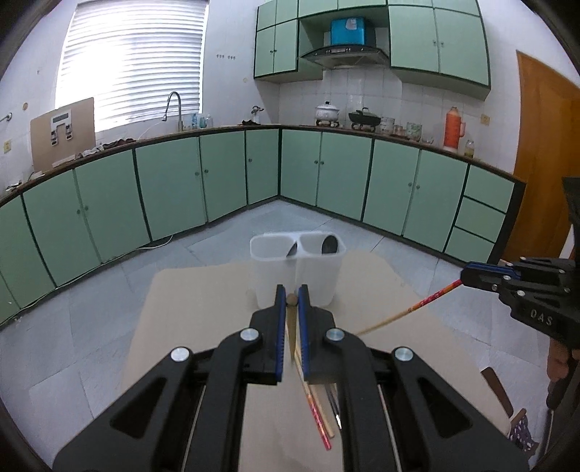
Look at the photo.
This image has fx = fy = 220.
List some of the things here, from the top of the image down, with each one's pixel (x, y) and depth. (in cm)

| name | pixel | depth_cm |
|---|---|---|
| black range hood | [332, 56] | 147.5 |
| white pot | [327, 112] | 181.4 |
| red thermos | [455, 129] | 112.7 |
| wooden door | [262, 146] | 191.7 |
| wooden door | [301, 150] | 194.5 |
| wooden door | [223, 155] | 161.3 |
| wooden door | [344, 160] | 170.0 |
| wooden door | [394, 165] | 144.2 |
| wooden door | [169, 172] | 132.6 |
| wooden door | [108, 192] | 103.6 |
| wooden door | [436, 197] | 131.9 |
| brown cardboard sheet | [195, 308] | 37.4 |

